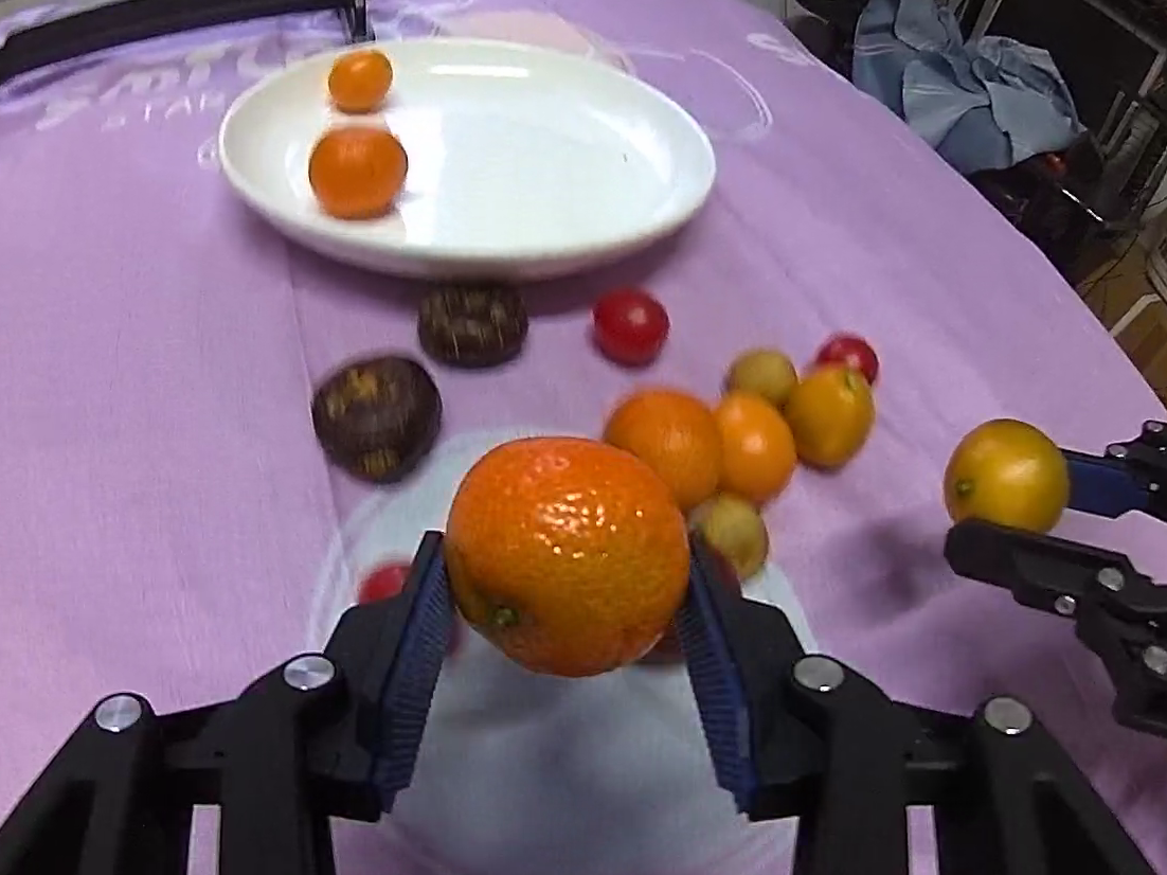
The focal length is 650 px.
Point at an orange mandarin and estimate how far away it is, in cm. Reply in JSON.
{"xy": [569, 554], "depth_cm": 9.3}
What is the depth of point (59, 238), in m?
0.257
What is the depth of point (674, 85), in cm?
44.0
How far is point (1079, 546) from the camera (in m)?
0.120
